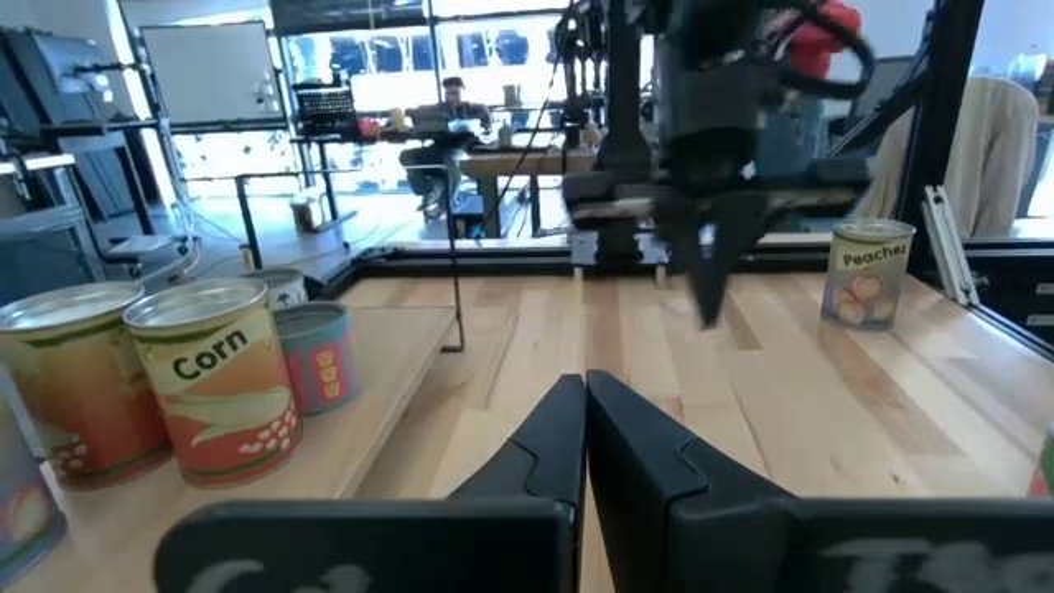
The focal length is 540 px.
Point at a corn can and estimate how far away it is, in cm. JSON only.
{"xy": [216, 379], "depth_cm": 27.2}
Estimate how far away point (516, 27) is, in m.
3.621
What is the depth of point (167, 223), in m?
3.636
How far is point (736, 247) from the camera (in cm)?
32.3
